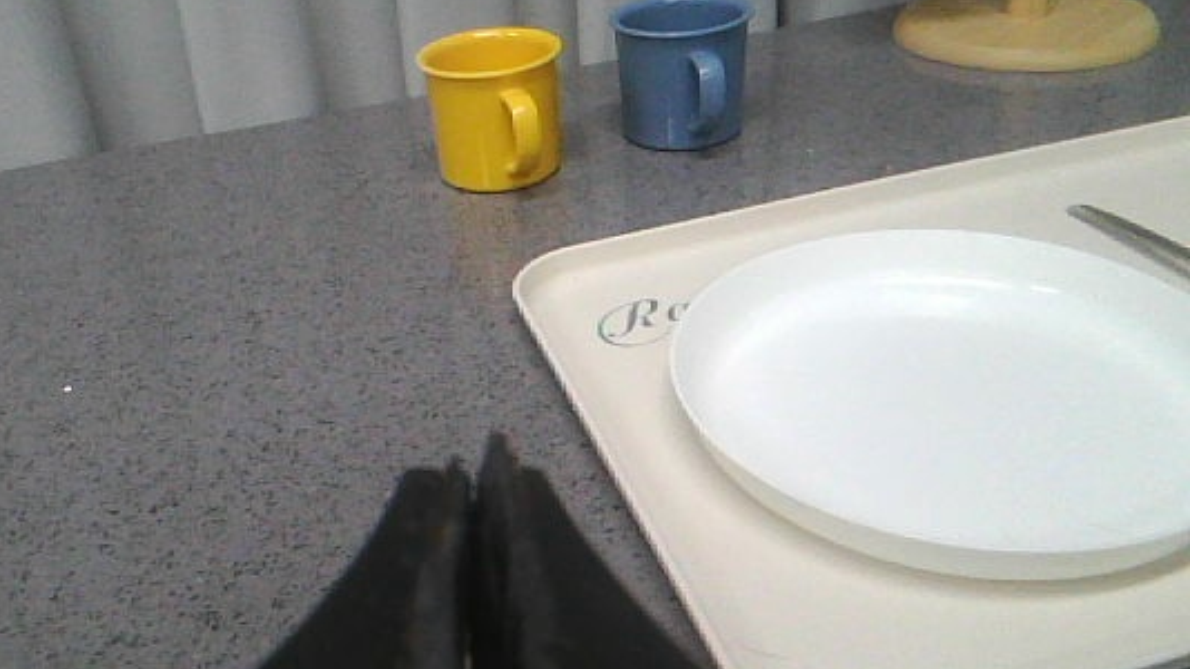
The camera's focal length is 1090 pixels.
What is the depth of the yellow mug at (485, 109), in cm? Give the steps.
Real size ≈ 6.8 cm
Endpoints: (431, 109), (558, 109)
Apparent size = 558 - 431 = 127 px
Distance from the camera = focal length * real size / apparent size = 1090 * 6.8 / 127 = 58.4 cm
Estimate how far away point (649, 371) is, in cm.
42.3
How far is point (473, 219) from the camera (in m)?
0.566
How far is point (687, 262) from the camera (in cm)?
49.4
